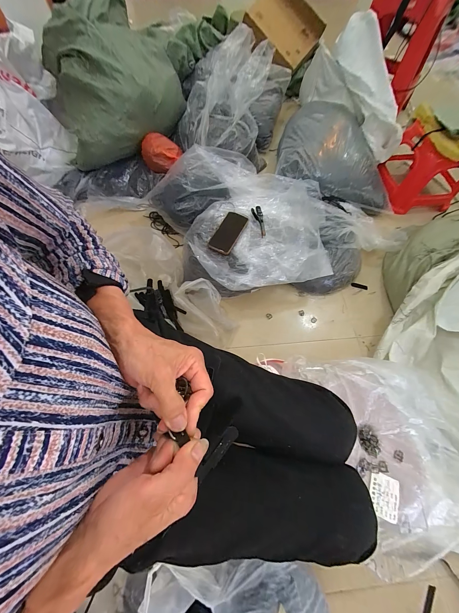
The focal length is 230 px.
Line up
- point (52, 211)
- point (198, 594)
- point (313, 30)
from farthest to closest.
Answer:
point (313, 30)
point (198, 594)
point (52, 211)

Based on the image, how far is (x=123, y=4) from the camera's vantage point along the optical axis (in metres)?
1.003

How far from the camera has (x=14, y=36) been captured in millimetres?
809

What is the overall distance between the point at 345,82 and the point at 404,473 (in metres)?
1.585

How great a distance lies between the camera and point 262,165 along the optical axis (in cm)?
122.9

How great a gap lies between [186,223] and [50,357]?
85.5 cm

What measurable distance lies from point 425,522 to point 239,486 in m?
0.460

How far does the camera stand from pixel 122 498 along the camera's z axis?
17.7 centimetres

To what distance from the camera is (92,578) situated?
0.169 metres

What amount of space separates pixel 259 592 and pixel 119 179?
1320mm

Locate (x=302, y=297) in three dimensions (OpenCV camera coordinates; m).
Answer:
(0.280, -0.036, 0.899)

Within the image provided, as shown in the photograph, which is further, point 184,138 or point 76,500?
point 184,138

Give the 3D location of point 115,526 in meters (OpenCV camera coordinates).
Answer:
(-0.082, 0.159, 0.169)

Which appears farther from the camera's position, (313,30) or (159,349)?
(313,30)

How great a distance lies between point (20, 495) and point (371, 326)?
38.43 inches

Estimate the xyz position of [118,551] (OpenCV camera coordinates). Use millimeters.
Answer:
(-81, 179, 172)

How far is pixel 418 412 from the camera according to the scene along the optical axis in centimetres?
58.6

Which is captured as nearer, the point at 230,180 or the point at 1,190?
the point at 1,190

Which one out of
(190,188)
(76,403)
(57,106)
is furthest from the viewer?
(57,106)

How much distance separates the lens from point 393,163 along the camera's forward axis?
53.62 inches

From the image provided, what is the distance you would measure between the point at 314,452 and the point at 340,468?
3.4 centimetres

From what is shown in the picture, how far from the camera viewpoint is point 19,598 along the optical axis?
140 mm

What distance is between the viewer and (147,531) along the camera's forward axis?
0.174 metres
